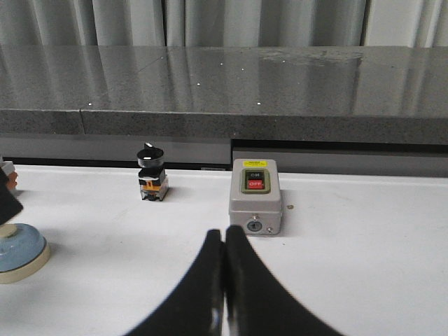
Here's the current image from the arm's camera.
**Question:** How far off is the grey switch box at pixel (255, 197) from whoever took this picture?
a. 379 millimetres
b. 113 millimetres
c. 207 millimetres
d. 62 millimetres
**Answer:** a

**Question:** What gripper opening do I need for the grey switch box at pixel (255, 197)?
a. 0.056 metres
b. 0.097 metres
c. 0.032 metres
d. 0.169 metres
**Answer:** a

